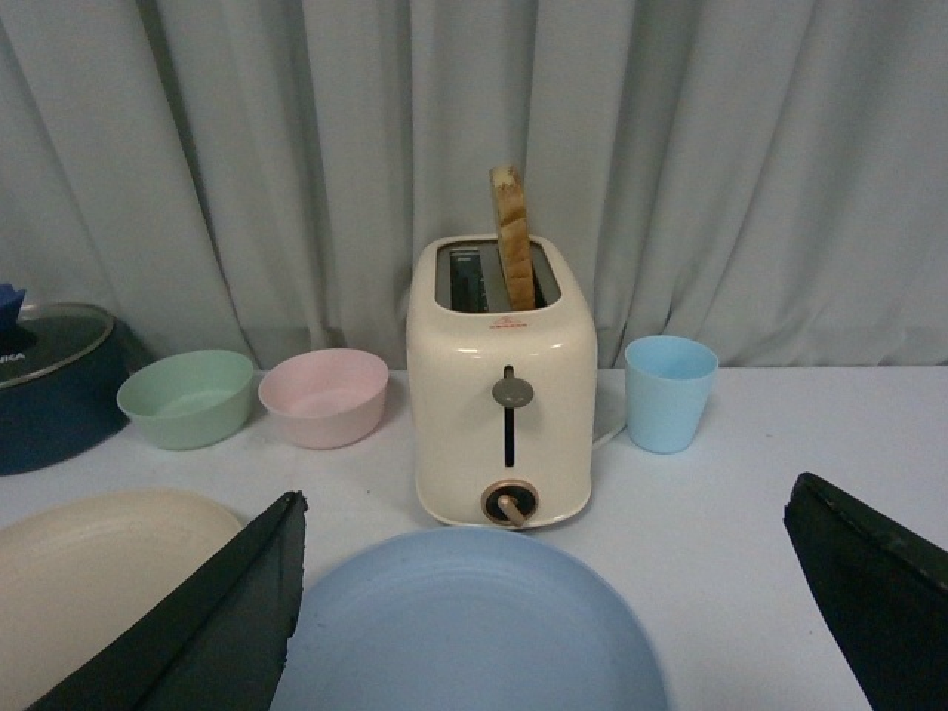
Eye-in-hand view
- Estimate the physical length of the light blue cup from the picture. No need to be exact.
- ~10cm
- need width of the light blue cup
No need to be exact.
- ~7cm
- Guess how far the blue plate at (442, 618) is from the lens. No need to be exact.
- ~37cm
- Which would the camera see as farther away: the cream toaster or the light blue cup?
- the light blue cup
